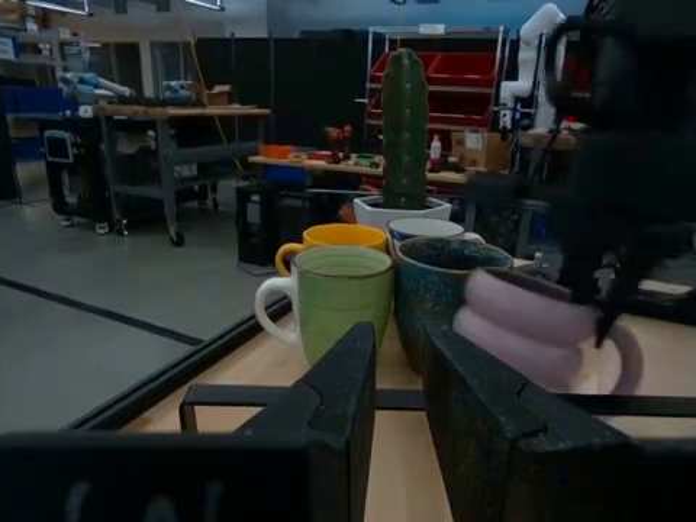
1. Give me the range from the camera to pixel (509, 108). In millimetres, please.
The estimated depth of pixel (509, 108) from the camera is 2467 mm.
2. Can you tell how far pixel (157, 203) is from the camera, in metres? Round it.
In this image, the depth of pixel (157, 203) is roughly 4.01 m.
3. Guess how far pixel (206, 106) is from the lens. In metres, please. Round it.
Pixel (206, 106) has a depth from the camera of 3.91 m.
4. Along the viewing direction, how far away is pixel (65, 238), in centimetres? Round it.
Seen from the camera, pixel (65, 238) lies at a depth of 360 cm.
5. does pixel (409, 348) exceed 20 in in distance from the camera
No.
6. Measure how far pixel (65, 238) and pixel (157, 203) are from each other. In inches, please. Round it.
From pixel (65, 238) to pixel (157, 203) it is 29 in.
